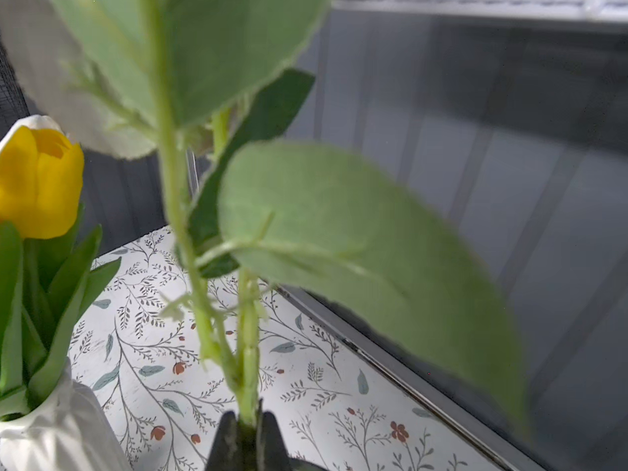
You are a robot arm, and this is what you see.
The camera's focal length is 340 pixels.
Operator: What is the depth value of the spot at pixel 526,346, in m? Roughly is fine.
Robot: Around 0.33 m.
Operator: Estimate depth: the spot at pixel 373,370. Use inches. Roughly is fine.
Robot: I'd say 17 in.
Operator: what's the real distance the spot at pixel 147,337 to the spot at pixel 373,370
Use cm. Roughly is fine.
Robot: Around 29 cm.
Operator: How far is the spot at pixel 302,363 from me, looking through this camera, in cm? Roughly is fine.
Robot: Around 42 cm.
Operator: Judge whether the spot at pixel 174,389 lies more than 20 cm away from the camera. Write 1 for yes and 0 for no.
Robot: 1
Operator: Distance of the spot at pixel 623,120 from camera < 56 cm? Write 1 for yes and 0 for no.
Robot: 1
